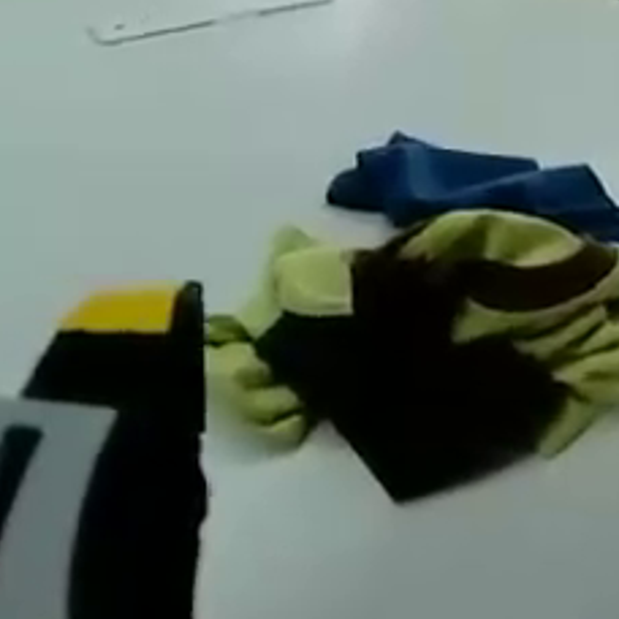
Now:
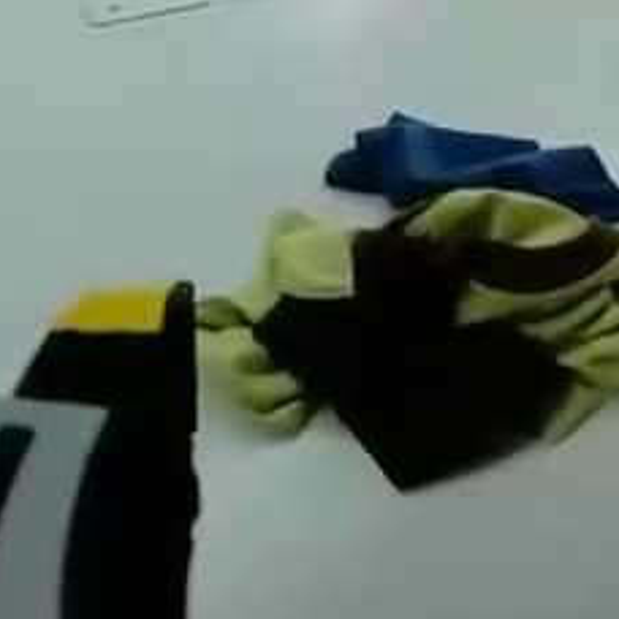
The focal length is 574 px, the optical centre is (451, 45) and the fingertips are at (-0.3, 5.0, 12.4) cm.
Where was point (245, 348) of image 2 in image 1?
[246, 364]
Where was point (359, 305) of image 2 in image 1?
[358, 322]
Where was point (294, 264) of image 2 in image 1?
[295, 283]
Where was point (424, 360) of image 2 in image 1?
[420, 376]
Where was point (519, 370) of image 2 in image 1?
[514, 386]
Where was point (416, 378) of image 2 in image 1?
[413, 394]
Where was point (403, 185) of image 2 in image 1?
[403, 205]
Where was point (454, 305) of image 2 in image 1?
[450, 323]
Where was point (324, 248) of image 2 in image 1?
[324, 267]
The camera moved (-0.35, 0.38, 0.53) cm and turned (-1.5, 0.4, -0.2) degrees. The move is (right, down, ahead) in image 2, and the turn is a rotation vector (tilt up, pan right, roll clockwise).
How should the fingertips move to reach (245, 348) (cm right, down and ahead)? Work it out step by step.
In image 1: (246, 364)
Lens distortion: too large to triangulate
Estimated depth ≈ 19.4 cm
Right of the camera ≈ -8.2 cm
Down from the camera ≈ 12.1 cm
Offset = (right, down, depth) − fingertips = (-8.2, 12.1, 19.4) − (-0.3, 5.0, 12.4) = (-7.9, 7.1, 7.0) cm
Would closing now pinch that exact spot? no
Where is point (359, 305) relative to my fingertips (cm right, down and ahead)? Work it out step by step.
In image 1: (358, 322)
Lens distortion: too large to triangulate
Estimated depth ≈ 19.9 cm
Right of the camera ≈ -3.5 cm
Down from the camera ≈ 9.8 cm
Offset = (right, down, depth) − fingertips = (-3.5, 9.8, 19.9) − (-0.3, 5.0, 12.4) = (-3.2, 4.8, 7.5) cm
Would closing now pinch that exact spot? no
